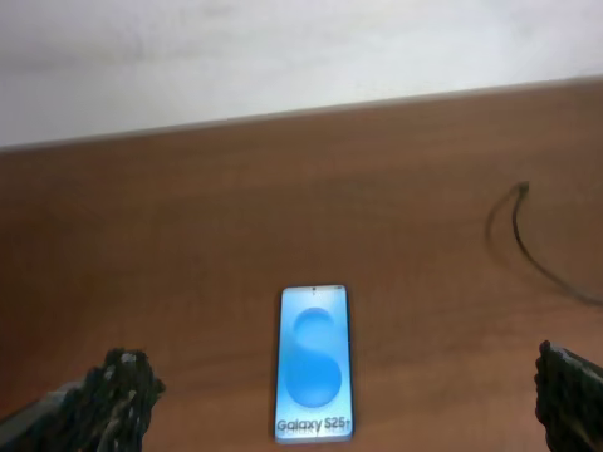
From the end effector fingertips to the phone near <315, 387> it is 33.3 cm.
